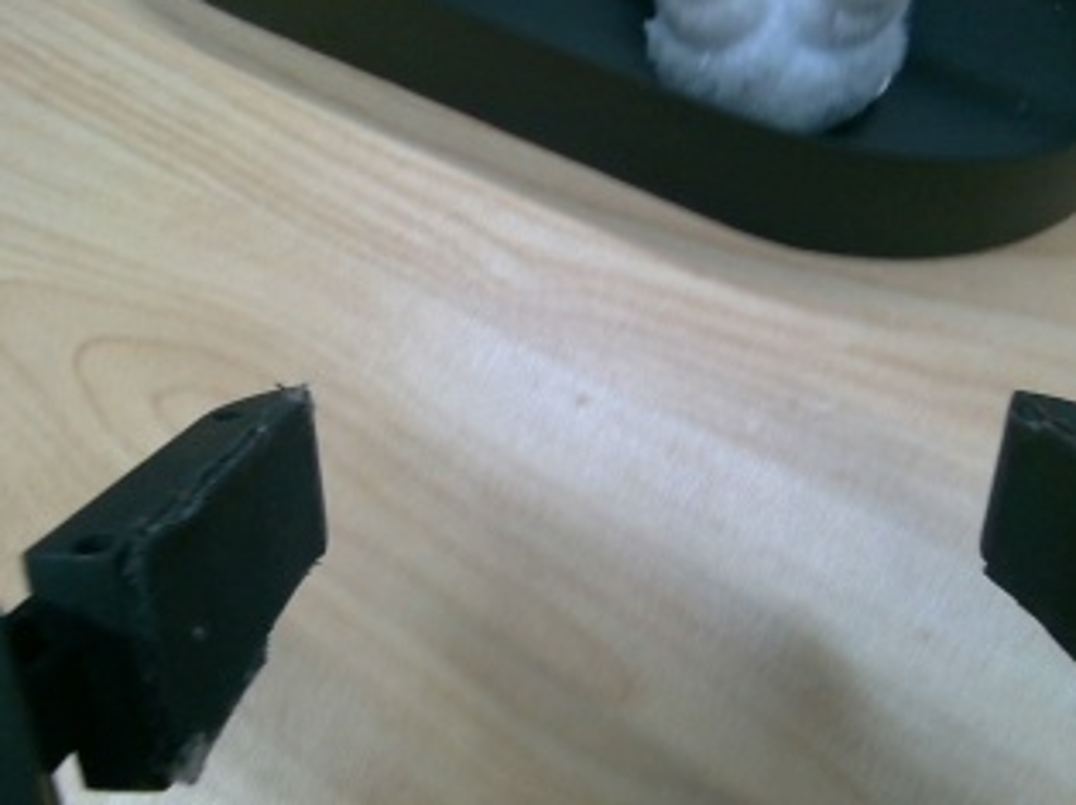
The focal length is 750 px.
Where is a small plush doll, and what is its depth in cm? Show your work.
Pixel: (783, 53)
Edge pixels: (652, 58), (902, 58)
Size in pixels = 902 - 652 = 250 px
Physical size ≈ 5.6 cm
Depth = focal length × physical size / size in pixels = 750 × 5.6 / 250 = 16.8 cm
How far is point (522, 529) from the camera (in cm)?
13.0
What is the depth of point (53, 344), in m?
0.15
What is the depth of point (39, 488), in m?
0.13
